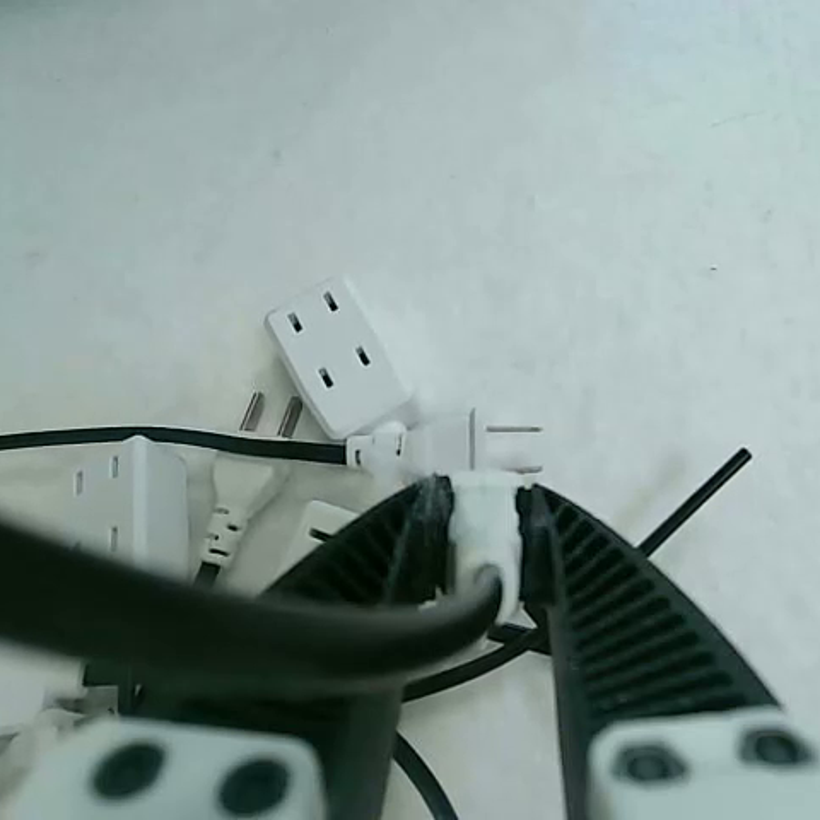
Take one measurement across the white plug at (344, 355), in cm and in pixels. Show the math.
Physical span ≈ 2.7 cm
Opposite edges: (295, 383), (376, 337)
Span in pixels = √((376 − 295)² + (383 − 337)²) = 93 px
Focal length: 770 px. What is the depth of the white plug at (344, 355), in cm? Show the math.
Depth = focal length × physical span ÷ span in pixels = 770 × 2.7 ÷ 93 = 22.4 cm
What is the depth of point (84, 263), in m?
0.28
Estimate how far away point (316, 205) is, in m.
0.28
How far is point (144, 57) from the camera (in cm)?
33.1
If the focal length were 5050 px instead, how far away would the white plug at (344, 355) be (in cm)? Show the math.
Depth = focal length × physical span ÷ span in pixels = 5050 × 2.7 ÷ 93 = 146.6 cm
